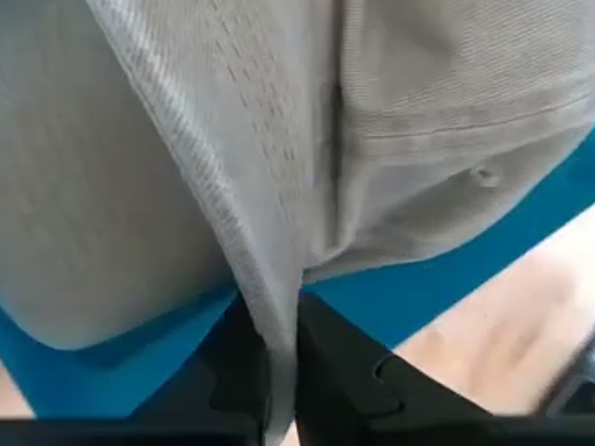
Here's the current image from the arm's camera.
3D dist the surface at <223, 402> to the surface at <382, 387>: 2 centimeters
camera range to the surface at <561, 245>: 33 centimeters
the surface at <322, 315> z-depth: 9 centimeters
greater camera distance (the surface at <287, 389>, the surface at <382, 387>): The surface at <287, 389>
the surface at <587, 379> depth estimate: 40 centimeters
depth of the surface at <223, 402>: 6 centimeters
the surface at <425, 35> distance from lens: 12 centimeters
